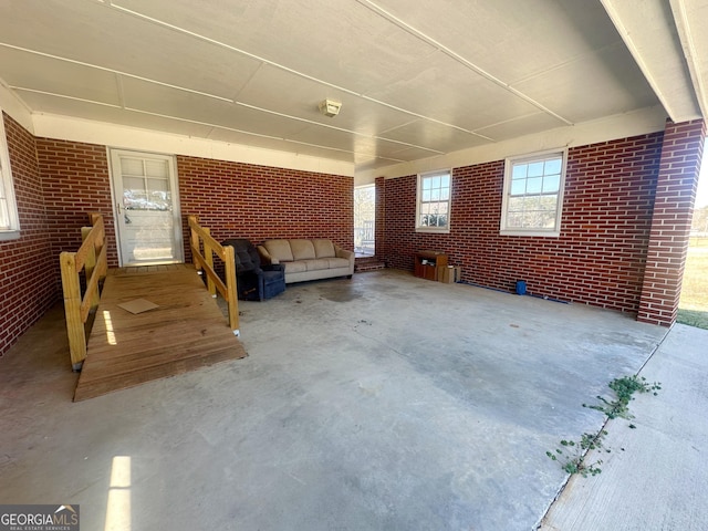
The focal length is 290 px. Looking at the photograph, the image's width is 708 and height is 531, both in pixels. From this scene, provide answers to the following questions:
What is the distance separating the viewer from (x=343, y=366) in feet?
8.55

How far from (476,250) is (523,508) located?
209 inches

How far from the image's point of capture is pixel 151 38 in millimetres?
2451

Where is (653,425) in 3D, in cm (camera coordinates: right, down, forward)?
(195, 104, 190)

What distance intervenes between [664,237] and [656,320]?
3.49 feet

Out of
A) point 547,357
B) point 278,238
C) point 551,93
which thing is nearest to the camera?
point 547,357

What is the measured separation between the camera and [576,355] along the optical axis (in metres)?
2.86

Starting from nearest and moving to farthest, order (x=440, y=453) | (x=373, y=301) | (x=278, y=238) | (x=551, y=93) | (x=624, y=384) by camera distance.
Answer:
(x=440, y=453) < (x=624, y=384) < (x=551, y=93) < (x=373, y=301) < (x=278, y=238)

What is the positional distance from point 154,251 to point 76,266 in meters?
3.26

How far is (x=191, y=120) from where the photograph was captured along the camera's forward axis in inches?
174

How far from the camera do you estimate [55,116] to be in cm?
425

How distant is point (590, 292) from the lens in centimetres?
465

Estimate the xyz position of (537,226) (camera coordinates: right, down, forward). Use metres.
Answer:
(3.29, -0.70, 5.23)

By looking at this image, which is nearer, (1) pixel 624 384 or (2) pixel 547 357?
(1) pixel 624 384

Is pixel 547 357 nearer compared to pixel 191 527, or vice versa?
pixel 191 527

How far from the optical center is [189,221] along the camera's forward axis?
15.8 feet

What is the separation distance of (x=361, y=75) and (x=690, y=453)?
3820 mm

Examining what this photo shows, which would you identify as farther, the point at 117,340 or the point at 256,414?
the point at 117,340

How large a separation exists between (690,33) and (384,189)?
20.8 ft

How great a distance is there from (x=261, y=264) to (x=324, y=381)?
3.75 metres

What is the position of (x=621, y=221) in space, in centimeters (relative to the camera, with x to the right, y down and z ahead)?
(391, -64, 427)

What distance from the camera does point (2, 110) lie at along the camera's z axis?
3.24m

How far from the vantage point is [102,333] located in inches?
105
